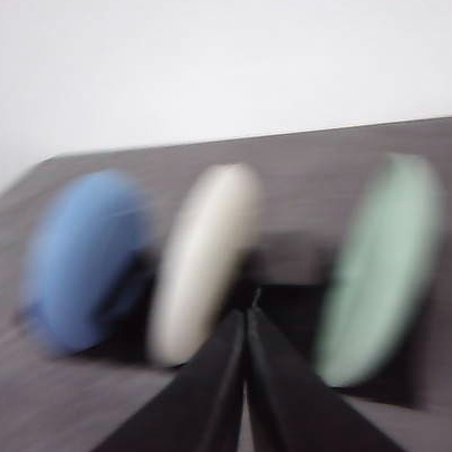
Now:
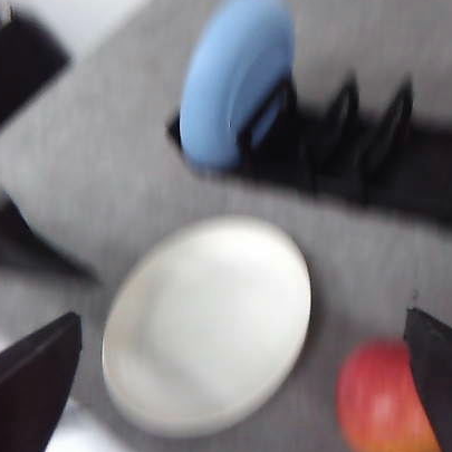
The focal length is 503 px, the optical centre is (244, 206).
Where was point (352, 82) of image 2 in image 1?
hidden
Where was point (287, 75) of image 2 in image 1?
[141, 251]
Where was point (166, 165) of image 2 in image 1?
[21, 353]
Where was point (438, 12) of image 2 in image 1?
[272, 190]
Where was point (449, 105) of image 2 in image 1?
[288, 266]
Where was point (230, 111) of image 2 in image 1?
[81, 288]
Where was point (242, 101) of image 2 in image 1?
[95, 278]
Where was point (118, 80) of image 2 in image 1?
out of view
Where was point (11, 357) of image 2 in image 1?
on the gripper
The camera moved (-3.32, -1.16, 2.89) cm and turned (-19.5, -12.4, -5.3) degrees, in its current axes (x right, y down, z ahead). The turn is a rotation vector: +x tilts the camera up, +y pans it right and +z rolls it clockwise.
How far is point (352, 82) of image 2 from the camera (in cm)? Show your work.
Same point in image 1: hidden, so can't triangulate
Depth ≈ 50.5 cm
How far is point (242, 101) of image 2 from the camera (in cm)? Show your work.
Same point in image 1: (95, 278)
Lens distortion: small
Without the rotation = (95, 278) rotated by (19.5, 12.4, 5.3) degrees = (210, 96)
Parallax in x = 210 − 242 = -32 px
Pixels from centre = 210 − 244 = -34 px
Depth = (focal length × move right − pixels from centre × move ahead) ÷ parallax = (503 × (-3.32) − (-34) × 2.89) ÷ (-32) = (-1669.96 − (-98.26)) ÷ (-32) = -1571.7 ÷ (-32) = 49.1 cm
